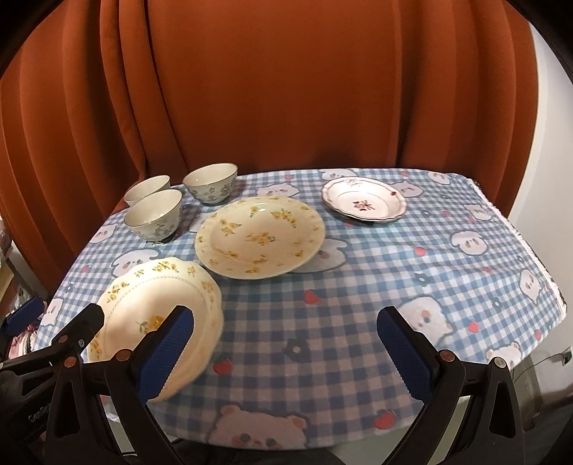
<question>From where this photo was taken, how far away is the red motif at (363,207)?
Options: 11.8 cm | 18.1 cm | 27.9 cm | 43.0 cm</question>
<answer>43.0 cm</answer>
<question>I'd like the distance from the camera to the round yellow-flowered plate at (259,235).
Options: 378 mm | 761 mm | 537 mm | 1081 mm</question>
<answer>378 mm</answer>
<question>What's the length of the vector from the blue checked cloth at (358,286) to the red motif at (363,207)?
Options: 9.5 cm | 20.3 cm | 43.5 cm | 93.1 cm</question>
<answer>20.3 cm</answer>
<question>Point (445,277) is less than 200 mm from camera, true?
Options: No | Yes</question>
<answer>No</answer>
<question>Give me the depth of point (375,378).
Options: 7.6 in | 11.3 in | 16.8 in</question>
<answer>7.6 in</answer>
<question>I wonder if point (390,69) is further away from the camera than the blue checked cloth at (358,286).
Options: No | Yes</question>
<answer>Yes</answer>
